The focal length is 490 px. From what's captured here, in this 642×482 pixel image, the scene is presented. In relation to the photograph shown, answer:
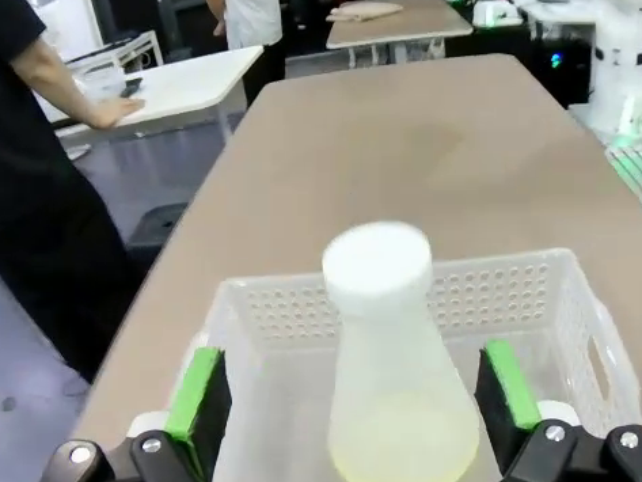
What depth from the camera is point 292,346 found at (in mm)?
419

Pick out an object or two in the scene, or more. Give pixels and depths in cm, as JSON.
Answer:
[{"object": "solutions", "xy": [401, 452], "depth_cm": 25.1}, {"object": "white stopper", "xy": [378, 261], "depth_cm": 21.9}, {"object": "translucent conical flask", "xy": [391, 380], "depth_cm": 23.1}]

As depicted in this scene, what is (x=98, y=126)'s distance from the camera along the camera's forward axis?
3.784ft

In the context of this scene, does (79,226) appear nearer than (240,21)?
Yes

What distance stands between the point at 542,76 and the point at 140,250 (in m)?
2.348

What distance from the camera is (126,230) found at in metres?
2.794

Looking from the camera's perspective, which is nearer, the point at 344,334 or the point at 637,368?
the point at 344,334

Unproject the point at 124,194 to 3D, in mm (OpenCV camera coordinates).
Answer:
(-1367, -310, 3219)

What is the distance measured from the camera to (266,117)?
936 millimetres

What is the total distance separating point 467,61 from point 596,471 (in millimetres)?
1082

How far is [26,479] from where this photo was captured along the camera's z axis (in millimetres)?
1343

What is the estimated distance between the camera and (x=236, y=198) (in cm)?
68.0

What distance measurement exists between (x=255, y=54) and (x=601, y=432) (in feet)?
4.747

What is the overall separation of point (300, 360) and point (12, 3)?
2.979 feet

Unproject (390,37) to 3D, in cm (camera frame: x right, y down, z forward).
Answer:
(27.2, -82.3, 185.8)

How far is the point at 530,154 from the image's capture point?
0.633 meters

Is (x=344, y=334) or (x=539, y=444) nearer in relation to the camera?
(x=539, y=444)

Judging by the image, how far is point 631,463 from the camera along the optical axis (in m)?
0.079
